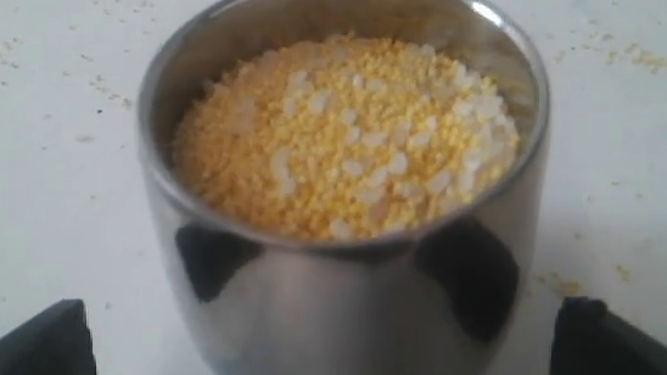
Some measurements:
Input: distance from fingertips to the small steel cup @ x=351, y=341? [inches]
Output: 1 inch
